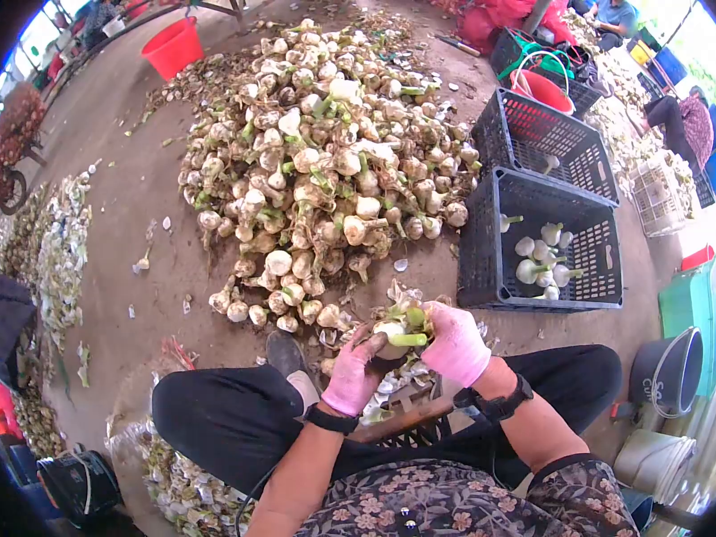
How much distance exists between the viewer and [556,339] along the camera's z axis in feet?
2.200

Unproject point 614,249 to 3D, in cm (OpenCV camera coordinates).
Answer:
(70.4, -4.8, 50.7)

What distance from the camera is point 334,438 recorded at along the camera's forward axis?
0.303 meters

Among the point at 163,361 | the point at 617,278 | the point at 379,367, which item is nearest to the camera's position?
the point at 379,367

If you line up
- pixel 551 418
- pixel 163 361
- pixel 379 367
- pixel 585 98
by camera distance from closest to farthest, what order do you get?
pixel 551 418
pixel 379 367
pixel 163 361
pixel 585 98

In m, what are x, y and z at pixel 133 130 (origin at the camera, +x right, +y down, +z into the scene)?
(-1.043, -0.620, 0.819)

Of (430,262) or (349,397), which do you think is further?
(430,262)

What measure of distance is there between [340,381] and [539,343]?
0.663 m

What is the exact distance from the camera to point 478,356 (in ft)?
0.964

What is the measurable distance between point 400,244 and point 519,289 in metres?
0.367

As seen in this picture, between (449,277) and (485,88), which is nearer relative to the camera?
(449,277)

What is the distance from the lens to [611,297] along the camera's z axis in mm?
498

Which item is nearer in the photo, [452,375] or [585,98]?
[452,375]

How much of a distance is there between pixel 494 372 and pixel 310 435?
23.8 centimetres

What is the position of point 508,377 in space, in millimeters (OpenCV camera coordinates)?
(180, 134, 278)

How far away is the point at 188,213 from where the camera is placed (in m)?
0.744

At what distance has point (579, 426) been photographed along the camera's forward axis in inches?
11.80

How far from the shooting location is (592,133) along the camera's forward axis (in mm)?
594

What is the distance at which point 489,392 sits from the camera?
28.3cm

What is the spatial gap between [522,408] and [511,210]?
579 mm

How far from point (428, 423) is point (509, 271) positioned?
0.476 metres

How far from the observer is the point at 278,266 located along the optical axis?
24.51 inches

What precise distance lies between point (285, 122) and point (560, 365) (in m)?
0.751
